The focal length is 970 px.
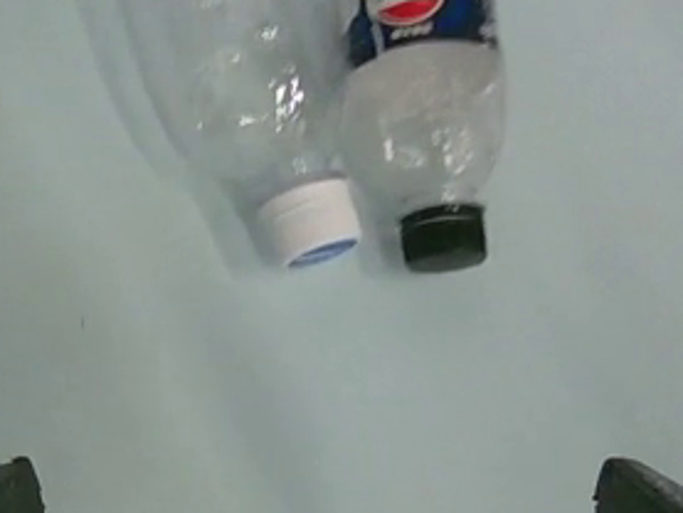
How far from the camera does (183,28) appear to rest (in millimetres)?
371

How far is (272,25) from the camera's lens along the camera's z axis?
37.0 cm

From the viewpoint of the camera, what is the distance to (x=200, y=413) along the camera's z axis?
329mm

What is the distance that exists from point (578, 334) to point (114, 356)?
17.6 centimetres

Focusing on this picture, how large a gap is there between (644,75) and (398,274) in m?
0.146

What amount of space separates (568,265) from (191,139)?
154 millimetres

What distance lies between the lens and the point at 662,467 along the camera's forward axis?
14.45 inches

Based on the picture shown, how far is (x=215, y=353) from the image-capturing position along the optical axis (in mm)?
336

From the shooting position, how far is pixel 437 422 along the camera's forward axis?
34.9cm

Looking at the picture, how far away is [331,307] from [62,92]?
12.3 cm

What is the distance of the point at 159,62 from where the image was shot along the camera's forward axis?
0.364 meters

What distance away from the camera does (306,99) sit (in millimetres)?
334

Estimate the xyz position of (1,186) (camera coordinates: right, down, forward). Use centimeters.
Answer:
(-11.8, -2.4, 33.5)

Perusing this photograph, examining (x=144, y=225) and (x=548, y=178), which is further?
(x=548, y=178)

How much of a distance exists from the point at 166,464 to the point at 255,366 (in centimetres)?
4.7

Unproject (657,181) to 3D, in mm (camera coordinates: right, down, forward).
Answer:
(130, -30, 405)

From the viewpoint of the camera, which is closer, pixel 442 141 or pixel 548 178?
pixel 442 141

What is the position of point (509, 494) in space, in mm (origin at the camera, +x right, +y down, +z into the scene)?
(62, 88, 348)

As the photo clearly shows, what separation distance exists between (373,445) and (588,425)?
0.282 feet

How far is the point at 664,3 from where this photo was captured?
433 mm
